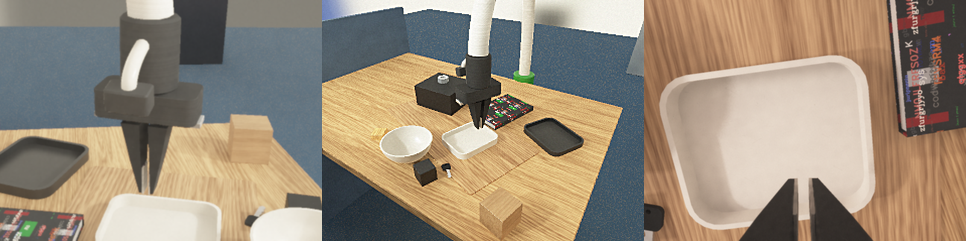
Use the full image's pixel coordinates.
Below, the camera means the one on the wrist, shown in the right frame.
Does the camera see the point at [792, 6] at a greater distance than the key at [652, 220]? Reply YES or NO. NO
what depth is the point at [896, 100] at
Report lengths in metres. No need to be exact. 0.17 metres
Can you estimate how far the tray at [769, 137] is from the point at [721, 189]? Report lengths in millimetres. 57 millimetres
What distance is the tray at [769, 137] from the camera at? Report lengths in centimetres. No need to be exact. 18 centimetres
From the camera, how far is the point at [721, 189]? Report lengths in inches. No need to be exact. 7 inches
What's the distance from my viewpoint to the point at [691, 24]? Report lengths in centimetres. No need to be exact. 16 centimetres
